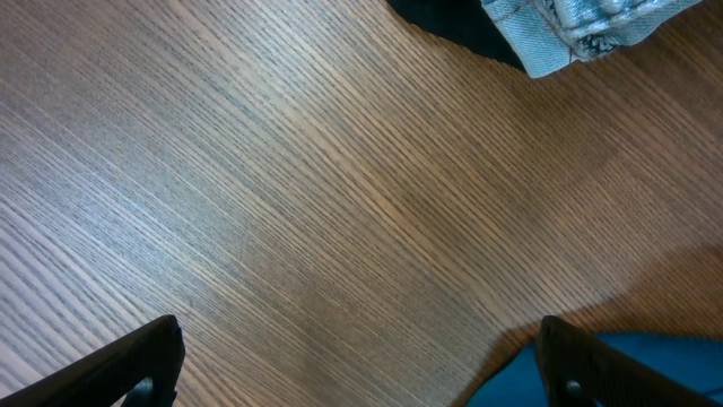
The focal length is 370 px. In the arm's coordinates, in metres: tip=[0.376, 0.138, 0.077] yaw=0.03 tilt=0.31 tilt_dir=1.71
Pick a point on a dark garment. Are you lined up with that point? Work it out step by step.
Dark garment: at (453, 18)
Where the gripper would land: (366, 246)
Offset right in the image ≈ 0.036 m
Offset up in the image ≈ 0.102 m
Image right, in the arm's axes = (cos(yaw), sin(yaw)) = (cos(0.03), sin(0.03)) = (1.000, 0.030)
Image up, in the arm's axes = (-sin(yaw), cos(yaw)) = (-0.030, 1.000)
Move = offset right × image right + offset up × image up = 0.036 × (1.000, 0.030) + 0.102 × (-0.030, 1.000) = (0.033, 0.103) m
Target = tip + move = (0.376, 0.138) + (0.033, 0.103) = (0.409, 0.241) m
Length of the move = √(0.033² + 0.103²) = 0.108 m
Lined up (within 0.02 m)? 0.108 ≥ 0.02, so no
